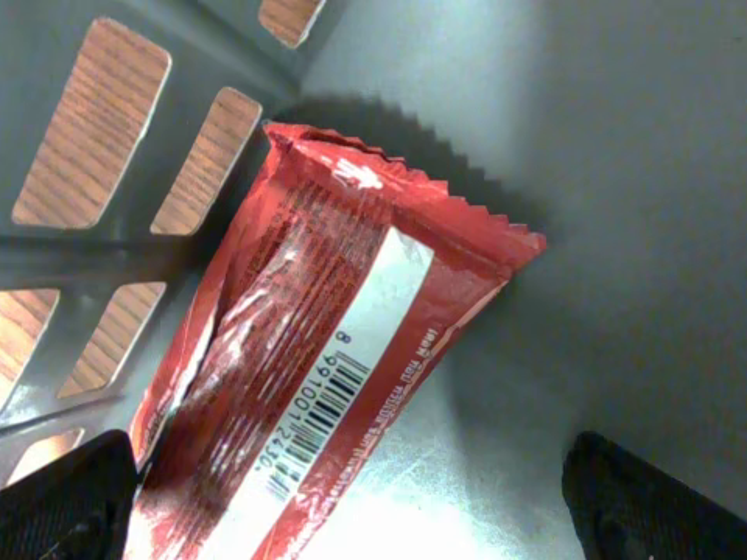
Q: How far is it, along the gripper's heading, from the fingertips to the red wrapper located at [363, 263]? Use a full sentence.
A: The gripper's remaining advance to be level with the red wrapper located at [363, 263] is 10 millimeters.
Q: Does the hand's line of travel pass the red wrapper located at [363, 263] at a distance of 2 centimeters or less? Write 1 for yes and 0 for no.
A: 0
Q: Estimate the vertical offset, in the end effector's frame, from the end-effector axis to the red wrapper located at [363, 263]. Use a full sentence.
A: In the gripper frame, the vertical correction needed to align with the red wrapper located at [363, 263] is 36 millimeters up.
